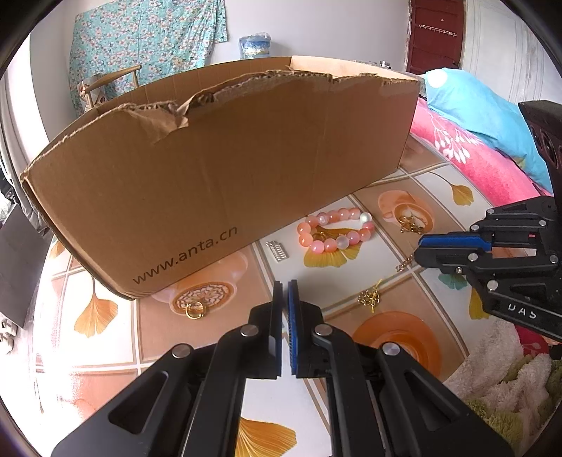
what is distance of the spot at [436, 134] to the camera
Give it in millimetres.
288mm.
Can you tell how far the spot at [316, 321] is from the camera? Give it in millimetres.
85mm.
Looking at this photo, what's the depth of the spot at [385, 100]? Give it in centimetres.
11.6cm.
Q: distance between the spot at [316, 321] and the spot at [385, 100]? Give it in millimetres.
146mm.
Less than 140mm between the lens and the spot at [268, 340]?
Yes.
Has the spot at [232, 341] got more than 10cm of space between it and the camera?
No.
